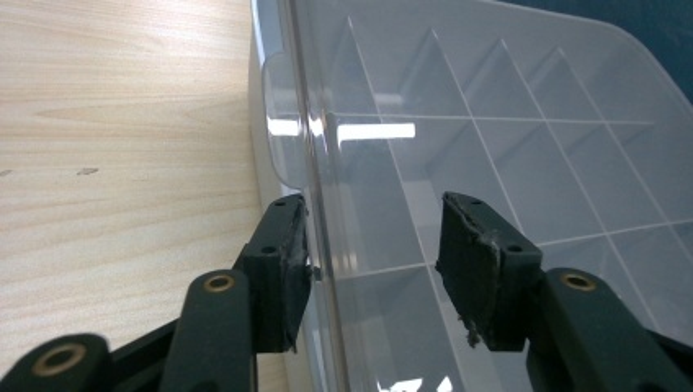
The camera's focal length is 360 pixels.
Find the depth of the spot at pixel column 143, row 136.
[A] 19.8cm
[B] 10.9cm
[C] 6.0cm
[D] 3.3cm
A
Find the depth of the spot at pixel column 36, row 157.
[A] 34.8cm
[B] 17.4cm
B
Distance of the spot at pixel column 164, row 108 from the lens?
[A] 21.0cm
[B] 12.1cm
A
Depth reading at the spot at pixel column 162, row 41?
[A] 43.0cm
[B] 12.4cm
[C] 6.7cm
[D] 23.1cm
D
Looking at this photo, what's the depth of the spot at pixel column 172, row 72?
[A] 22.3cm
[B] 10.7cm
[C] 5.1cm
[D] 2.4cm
A
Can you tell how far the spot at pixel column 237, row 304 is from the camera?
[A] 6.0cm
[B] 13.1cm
A
